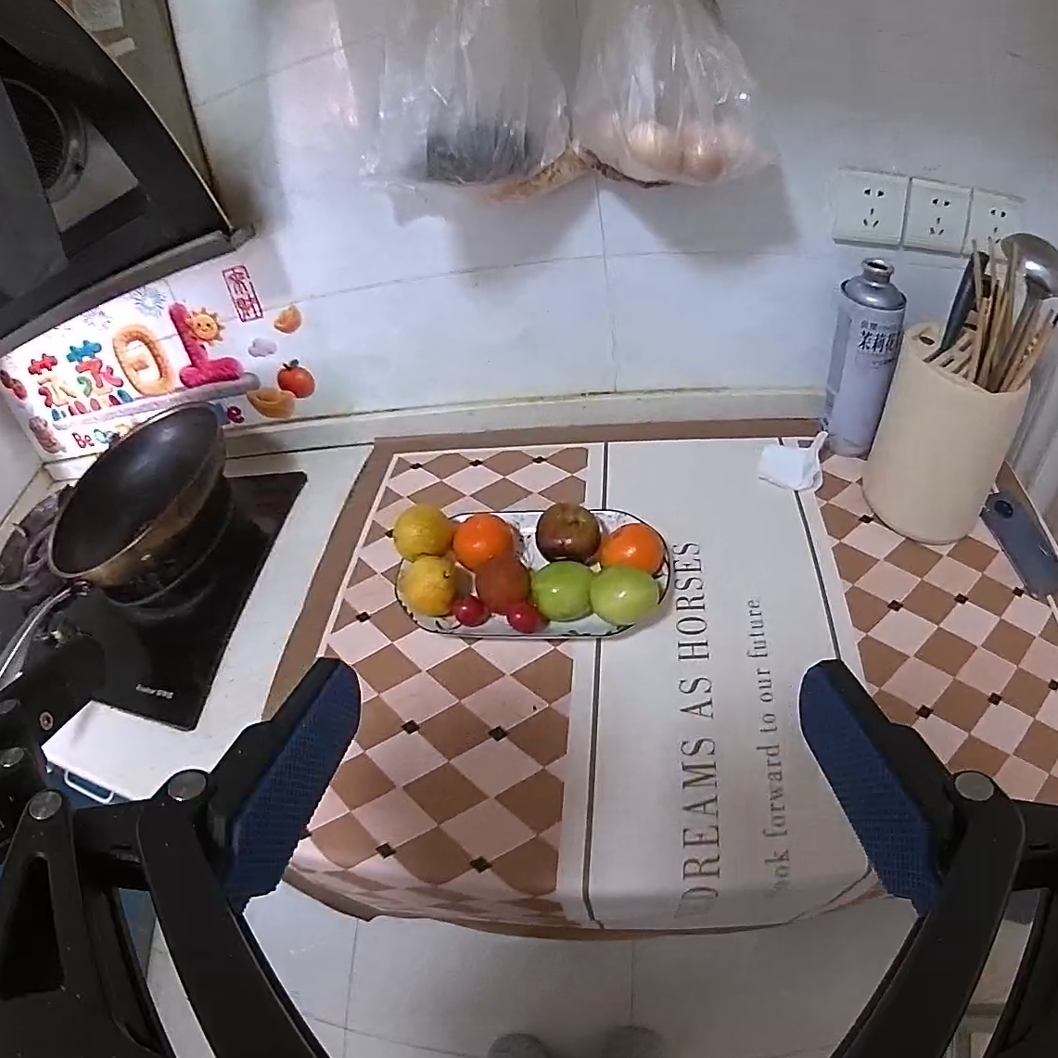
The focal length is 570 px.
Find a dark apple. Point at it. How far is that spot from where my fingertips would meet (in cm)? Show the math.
Where the fingertips would meet: at (582, 662), depth ≈ 12.9 cm
Dark apple: at (568, 533), depth ≈ 54.7 cm
Ahead = object depth - fingertip depth = 54.7 - 12.9 = 41.8 cm
Right of the fingertips ≈ -0.9 cm
Down from the fingertips ≈ -0.9 cm
Straight-line distance = √(ahead² + right² + down²) = √(41.8² + (-0.9)² + (-0.9)²) = 41.8 cm
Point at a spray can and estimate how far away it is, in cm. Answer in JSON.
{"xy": [872, 308], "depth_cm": 53.1}
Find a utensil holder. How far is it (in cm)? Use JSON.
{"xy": [944, 438], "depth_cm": 47.0}
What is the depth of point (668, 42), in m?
0.36
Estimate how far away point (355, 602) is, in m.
0.59
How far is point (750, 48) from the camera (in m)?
0.41
